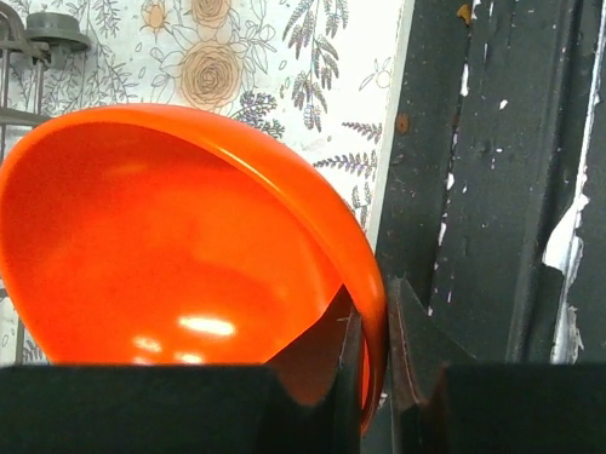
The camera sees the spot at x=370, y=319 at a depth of 4 inches.
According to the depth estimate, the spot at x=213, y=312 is 7 inches from the camera.
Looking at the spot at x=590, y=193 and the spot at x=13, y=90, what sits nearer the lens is the spot at x=590, y=193.
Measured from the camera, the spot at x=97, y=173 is 6 inches away.
